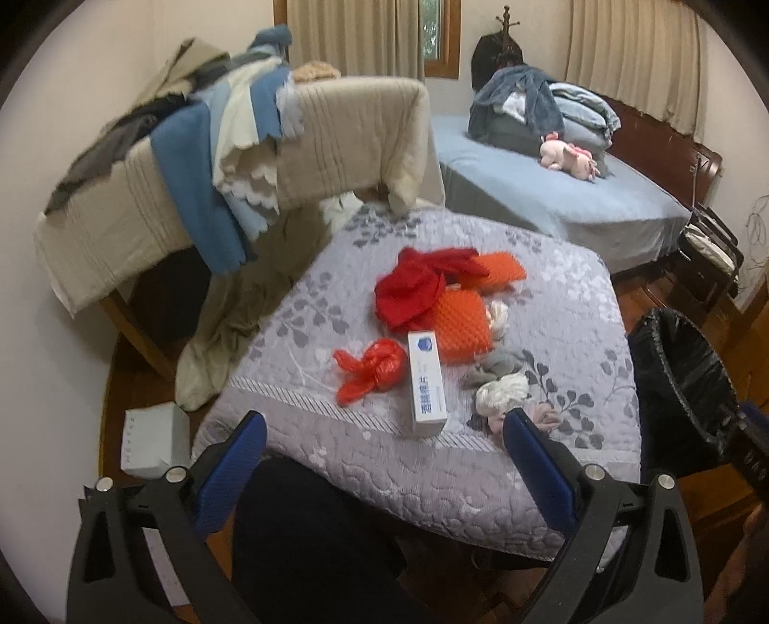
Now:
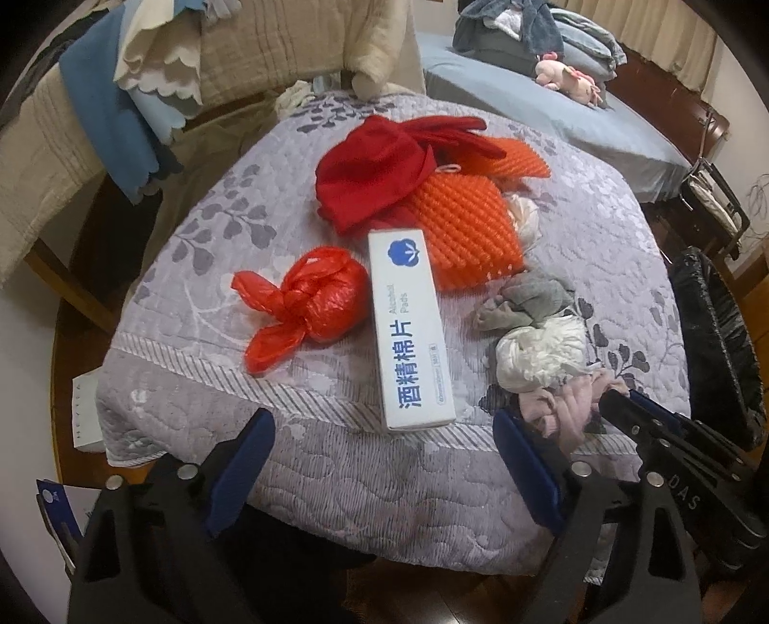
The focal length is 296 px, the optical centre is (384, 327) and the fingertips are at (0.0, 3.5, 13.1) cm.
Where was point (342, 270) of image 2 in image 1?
[393, 351]
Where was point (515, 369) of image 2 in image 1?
[484, 402]
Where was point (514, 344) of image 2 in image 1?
[485, 390]
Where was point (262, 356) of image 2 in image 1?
[347, 396]
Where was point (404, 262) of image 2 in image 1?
[425, 349]
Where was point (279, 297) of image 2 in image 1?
[362, 365]
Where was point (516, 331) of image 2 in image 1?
[487, 383]
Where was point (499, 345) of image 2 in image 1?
[477, 391]
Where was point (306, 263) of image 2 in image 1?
[375, 347]
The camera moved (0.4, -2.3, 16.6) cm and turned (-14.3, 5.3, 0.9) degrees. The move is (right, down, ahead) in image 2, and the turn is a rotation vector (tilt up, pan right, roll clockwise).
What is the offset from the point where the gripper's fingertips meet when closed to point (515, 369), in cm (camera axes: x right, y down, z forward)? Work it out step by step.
Same point in image 1: (484, 402)
Lens distortion: small
Without the rotation = (484, 402) rotated by (14.3, -5.3, -0.9) degrees = (452, 324)
Disparity in x = 452 - 515 = -63 px
Pixels from centre = 452 - 384 = 68 px
Depth = (focal length * move right - pixels from centre * move ahead) / disparity = (296 * 0.4 - 68 * 16.6) / (-63) = (118.4 - 1128.8) / (-63) = -1010.4 / (-63) = 16.0 cm
Right of the camera ~ 7.7 cm
Down from the camera ~ 2.5 cm
From the fingertips = (right, down, depth) - fingertips = (7.7, 2.5, 16.0) - (0.0, 3.5, 13.1) = (7.7, -1.0, 2.9) cm
Is that point where the fingertips would close? no
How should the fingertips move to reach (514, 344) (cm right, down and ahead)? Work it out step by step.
Same point in image 1: (485, 390)
Lens distortion: small
Without the rotation = (485, 390) rotated by (14.3, -5.3, -0.9) degrees = (454, 313)
Disparity in x = 454 - 514 = -60 px
Pixels from centre = 454 - 384 = 70 px
Depth = (focal length * move right - pixels from centre * move ahead) / disparity = (296 * 0.4 - 70 * 16.6) / (-60) = (118.4 - 1162) / (-60) = -1043.6 / (-60) = 17.4 cm
Right of the camera ~ 8.2 cm
Down from the camera ~ 1.1 cm
From the fingertips = (right, down, depth) - fingertips = (8.2, 1.1, 17.4) - (0.0, 3.5, 13.1) = (8.2, -2.4, 4.3) cm
Is that point where the fingertips would close? no
